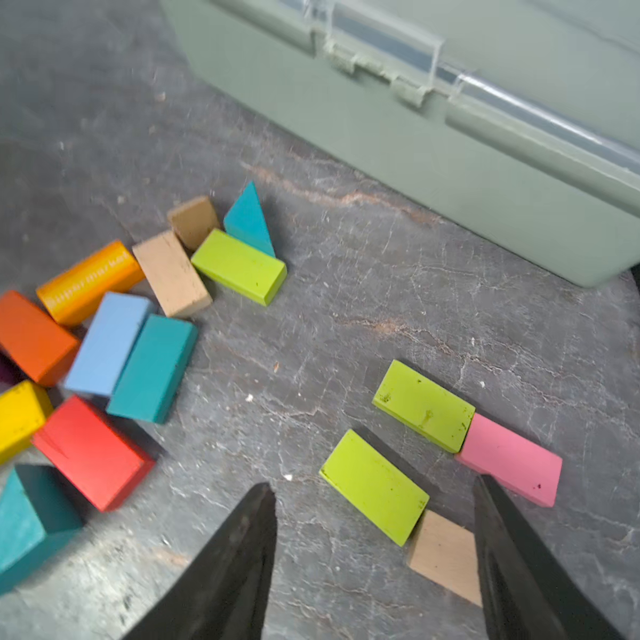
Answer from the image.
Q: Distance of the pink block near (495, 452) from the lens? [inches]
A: The camera is 9 in from the pink block near (495, 452).
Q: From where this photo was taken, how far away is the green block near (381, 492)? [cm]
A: Depth: 21 cm.
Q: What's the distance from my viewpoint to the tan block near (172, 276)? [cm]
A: It's roughly 25 cm from the lens.
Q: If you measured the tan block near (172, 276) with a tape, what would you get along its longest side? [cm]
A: That's around 6 cm.
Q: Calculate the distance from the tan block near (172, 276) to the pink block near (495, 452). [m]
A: Approximately 0.24 m.
